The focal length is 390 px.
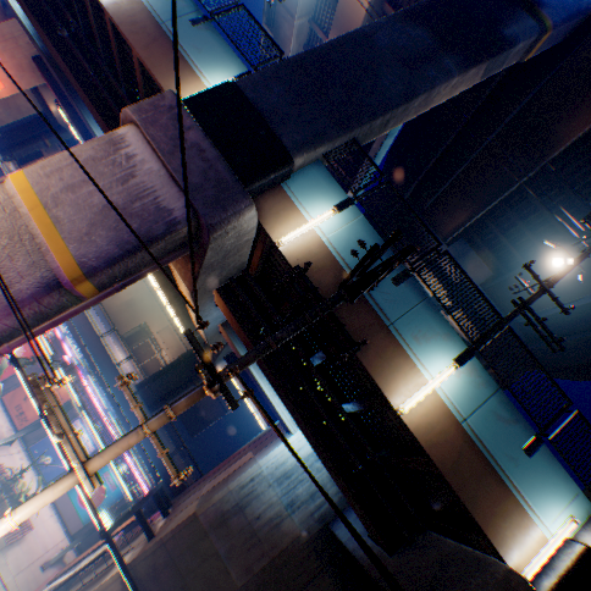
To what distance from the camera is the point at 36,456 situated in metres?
25.7

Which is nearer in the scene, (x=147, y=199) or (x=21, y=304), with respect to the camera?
(x=21, y=304)

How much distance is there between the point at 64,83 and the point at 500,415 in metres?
25.1

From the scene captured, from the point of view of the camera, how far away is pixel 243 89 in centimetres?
1048

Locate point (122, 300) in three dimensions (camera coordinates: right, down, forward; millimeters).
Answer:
(-22196, 572, 49776)

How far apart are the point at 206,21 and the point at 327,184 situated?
21.9 feet

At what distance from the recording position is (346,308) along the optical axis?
32.5 ft

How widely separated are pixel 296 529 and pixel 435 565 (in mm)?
7649

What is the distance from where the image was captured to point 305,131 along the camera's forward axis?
1040 cm

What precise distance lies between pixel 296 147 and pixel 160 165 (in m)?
3.51

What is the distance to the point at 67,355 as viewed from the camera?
2783 cm

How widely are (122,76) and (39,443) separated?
24009 millimetres

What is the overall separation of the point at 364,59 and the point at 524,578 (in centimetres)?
1344

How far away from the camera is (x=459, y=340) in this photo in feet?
33.1

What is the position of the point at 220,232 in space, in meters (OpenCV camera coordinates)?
(-1.84, -1.55, 9.42)

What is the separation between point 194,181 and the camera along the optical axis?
932 centimetres

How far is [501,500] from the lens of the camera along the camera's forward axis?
30.1 feet

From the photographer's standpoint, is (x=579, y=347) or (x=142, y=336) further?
(x=142, y=336)

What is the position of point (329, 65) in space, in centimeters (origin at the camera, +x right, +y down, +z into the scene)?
(97, -679, 1119)

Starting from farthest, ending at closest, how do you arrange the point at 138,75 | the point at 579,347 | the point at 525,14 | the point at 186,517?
the point at 579,347 → the point at 186,517 → the point at 525,14 → the point at 138,75

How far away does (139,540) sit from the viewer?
60.8ft

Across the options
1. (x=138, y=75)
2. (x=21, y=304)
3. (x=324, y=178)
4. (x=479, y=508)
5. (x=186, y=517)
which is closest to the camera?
(x=21, y=304)

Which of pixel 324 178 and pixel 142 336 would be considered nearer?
pixel 324 178
